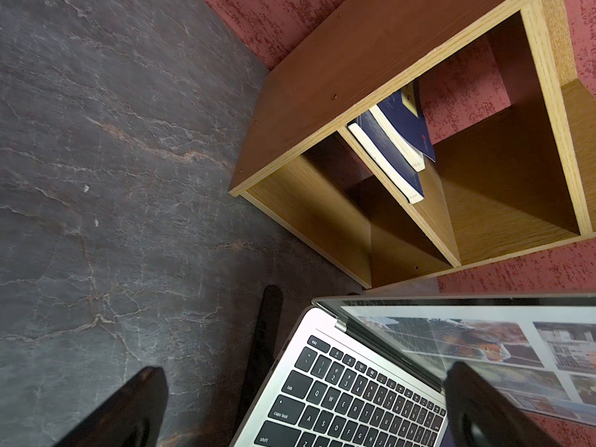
Could you check which is nearer to the camera, pixel (x=121, y=396) or pixel (x=154, y=4)? -> pixel (x=121, y=396)
Let me know whether pixel (x=450, y=30) is farther from the camera than 0.1 metres. -> yes
Need to know how much deeper pixel (x=310, y=248) is than pixel (x=479, y=357). Round it. -> 0.22 metres
How far is pixel (x=440, y=244) from me, looking through this camera? Round it. -> 0.40 metres
